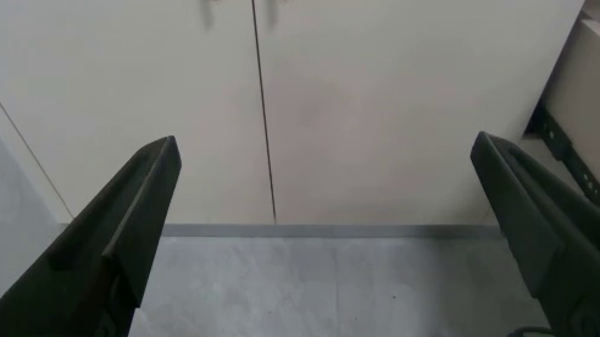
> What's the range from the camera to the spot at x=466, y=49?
Somewhere near 51.1 centimetres.
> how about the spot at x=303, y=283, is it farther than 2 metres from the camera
No.
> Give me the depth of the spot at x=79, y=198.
Around 71.5 centimetres.
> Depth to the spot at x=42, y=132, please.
It's about 61.0 centimetres away.
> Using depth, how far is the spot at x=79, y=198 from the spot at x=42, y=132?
~15.3 centimetres
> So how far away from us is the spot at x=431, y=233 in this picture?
It's about 85.2 centimetres away.
